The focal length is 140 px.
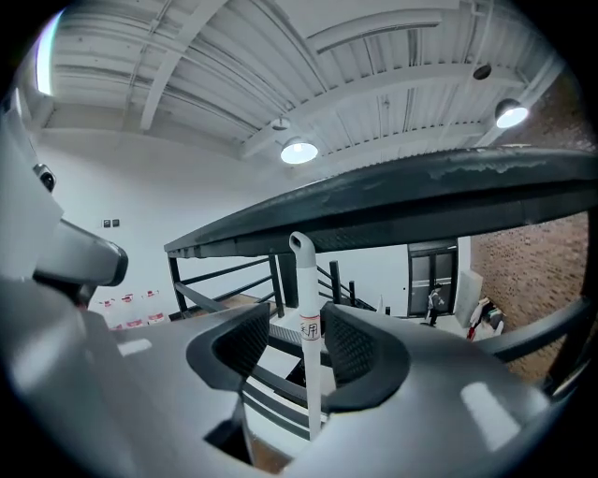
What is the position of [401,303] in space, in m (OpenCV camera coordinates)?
(3.740, 2.366, 4.231)

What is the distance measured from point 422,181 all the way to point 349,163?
4.985 meters

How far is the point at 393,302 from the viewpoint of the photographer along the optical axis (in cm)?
436.3

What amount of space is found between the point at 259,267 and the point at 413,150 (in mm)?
5550

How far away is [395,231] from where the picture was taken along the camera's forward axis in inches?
4.16

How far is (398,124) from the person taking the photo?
2.212m

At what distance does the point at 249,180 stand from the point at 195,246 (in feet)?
9.251

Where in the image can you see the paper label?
[310, 328]

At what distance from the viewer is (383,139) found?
270.7 centimetres

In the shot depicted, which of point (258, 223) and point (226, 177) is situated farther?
point (226, 177)

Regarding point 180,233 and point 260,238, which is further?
point 180,233

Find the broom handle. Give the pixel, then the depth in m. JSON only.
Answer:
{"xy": [306, 281], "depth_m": 0.116}

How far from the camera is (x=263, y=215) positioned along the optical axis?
0.566ft

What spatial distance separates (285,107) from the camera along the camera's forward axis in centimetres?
176.3

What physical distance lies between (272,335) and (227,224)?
20.5cm

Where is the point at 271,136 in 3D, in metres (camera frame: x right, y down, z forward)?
(-0.467, -1.784, 2.083)

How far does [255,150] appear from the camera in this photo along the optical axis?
239.2cm

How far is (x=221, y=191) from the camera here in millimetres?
2190

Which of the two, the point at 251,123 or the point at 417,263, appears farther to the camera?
the point at 417,263
